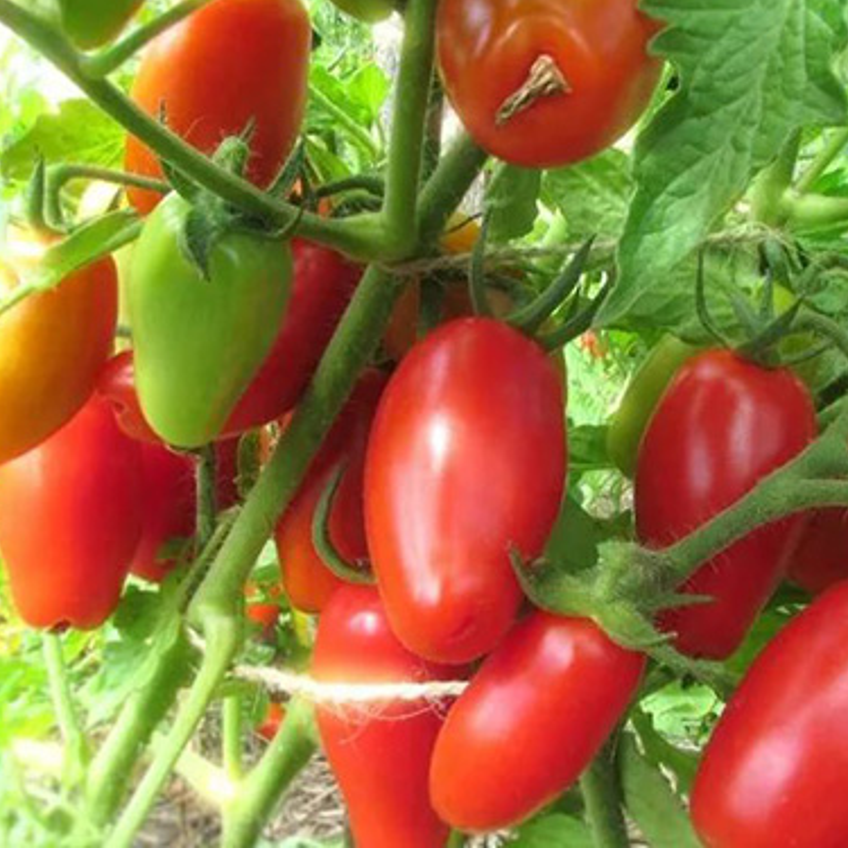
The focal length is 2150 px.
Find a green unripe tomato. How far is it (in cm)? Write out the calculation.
Pixel: (202, 322)
Endpoints: (184, 446), (193, 209)
Apparent size = sqrt((193 - 184)^2 + (446 - 209)^2) = 237 px
True size: about 4.9 cm
Depth = focal length * true size / apparent size = 2150 * 4.9 / 237 = 44.5 cm
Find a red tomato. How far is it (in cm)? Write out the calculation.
Pixel: (464, 482)
Endpoints: (437, 659), (487, 319)
Apparent size = sqrt((487 - 437)^2 + (659 - 319)^2) = 344 px
True size: about 7.0 cm
Depth = focal length * true size / apparent size = 2150 * 7.0 / 344 = 43.8 cm
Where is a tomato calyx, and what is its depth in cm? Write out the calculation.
Pixel: (622, 602)
Endpoints: (512, 552), (731, 677)
Apparent size = sqrt((731 - 512)^2 + (677 - 552)^2) = 252 px
True size: about 5.1 cm
Depth = focal length * true size / apparent size = 2150 * 5.1 / 252 = 43.5 cm
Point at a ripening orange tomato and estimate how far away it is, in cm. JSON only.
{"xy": [23, 367], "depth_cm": 47.0}
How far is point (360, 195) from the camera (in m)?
0.50
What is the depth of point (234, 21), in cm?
47.1
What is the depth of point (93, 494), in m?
0.50
